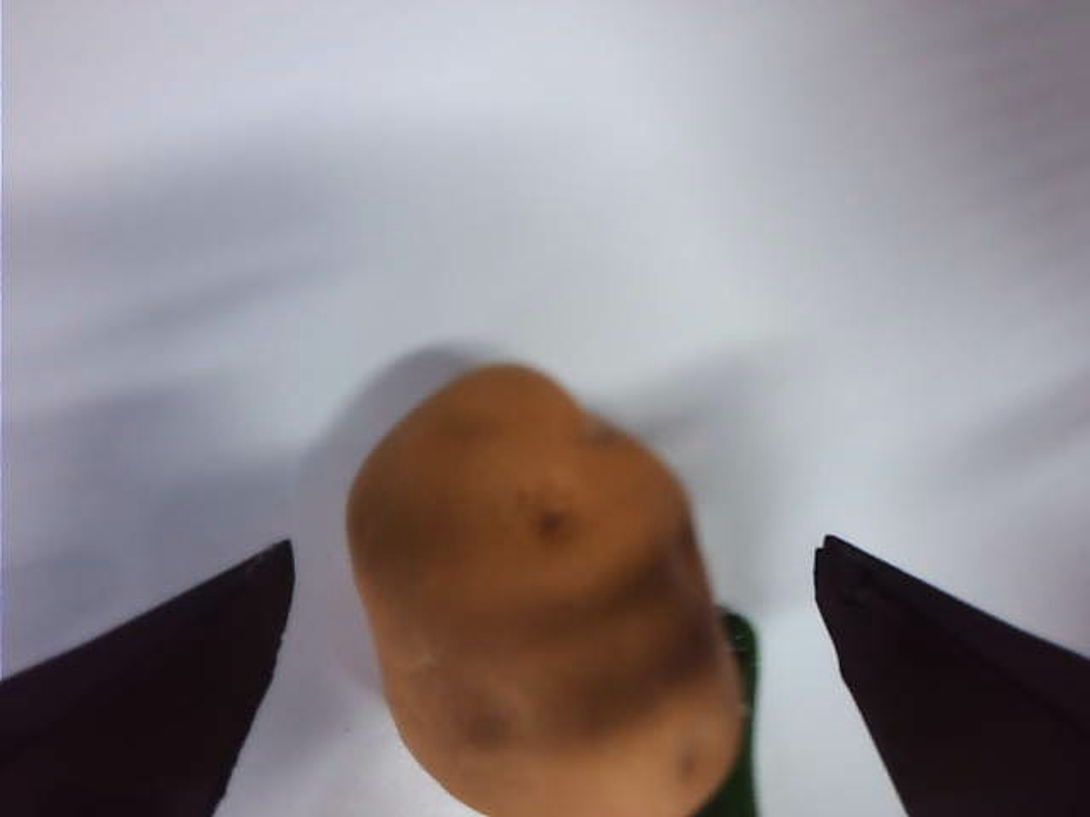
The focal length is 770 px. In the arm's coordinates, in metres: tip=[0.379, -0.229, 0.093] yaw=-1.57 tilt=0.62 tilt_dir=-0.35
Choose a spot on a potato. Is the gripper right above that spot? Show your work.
Potato: at (537, 598)
Spot straight below the gripper: (551, 594)
Offset right in the image ≈ -0.003 m
Offset up in the image ≈ 0.000 m
Image right, in the arm's axes = (cos(yaw), sin(yaw)) = (cos(-1.57), sin(-1.57)) = (0.001, -1.000)
Image up, in the arm's axes = (-sin(yaw), cos(yaw)) = (1.000, 0.001)
Move = offset right · image right + offset up · image up = -0.003 · (0.001, -1.000) + 0.000 · (1.000, 0.001) = (0.000, 0.003) m
Target = tip + move = (0.379, -0.229) + (0.000, 0.003) = (0.379, -0.226) m
Length of the move = √(0.000² + 0.003²) = 0.003 m
Lined up (within 0.02 m)? 0.003 < 0.02, so yes
